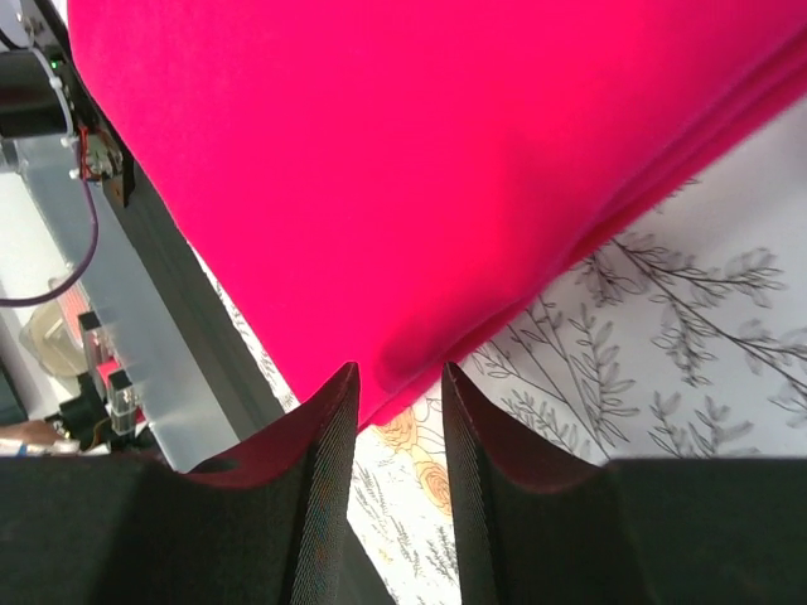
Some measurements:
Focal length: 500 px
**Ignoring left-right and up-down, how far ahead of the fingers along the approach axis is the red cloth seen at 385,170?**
~3.8 centimetres

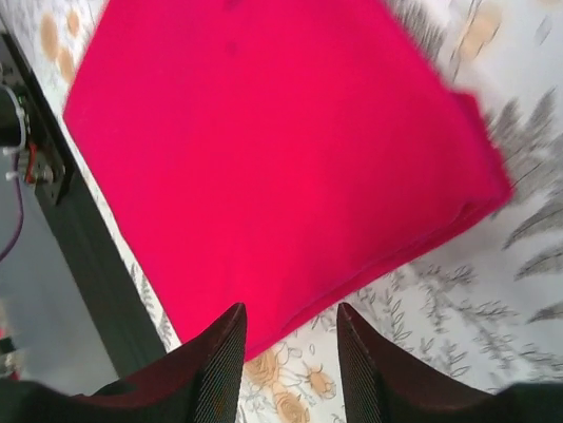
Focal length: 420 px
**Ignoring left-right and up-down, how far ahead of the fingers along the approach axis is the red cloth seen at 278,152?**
~8.5 centimetres

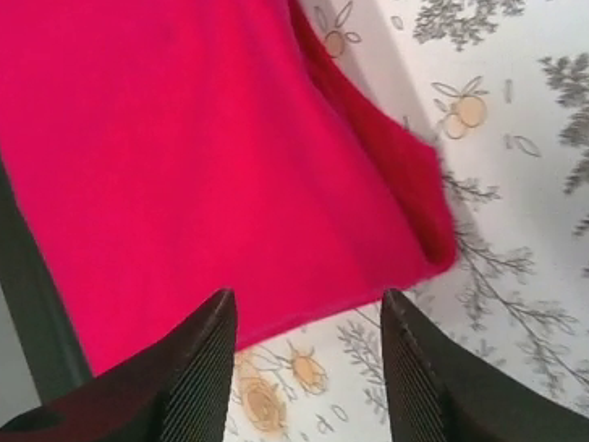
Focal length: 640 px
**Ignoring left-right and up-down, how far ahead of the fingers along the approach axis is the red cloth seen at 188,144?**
~11.1 centimetres

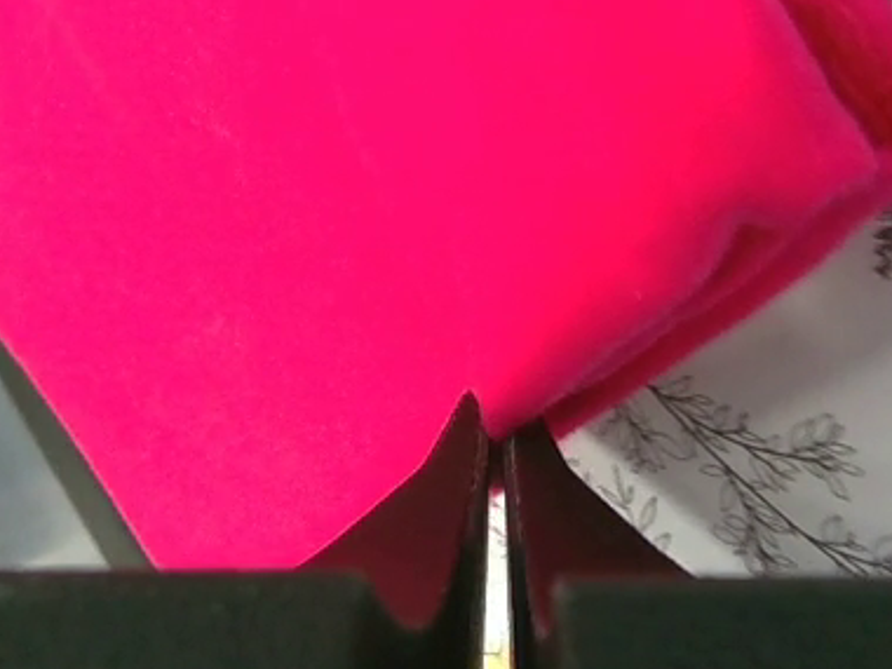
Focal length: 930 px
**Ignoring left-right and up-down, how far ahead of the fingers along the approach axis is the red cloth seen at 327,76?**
~3.9 centimetres

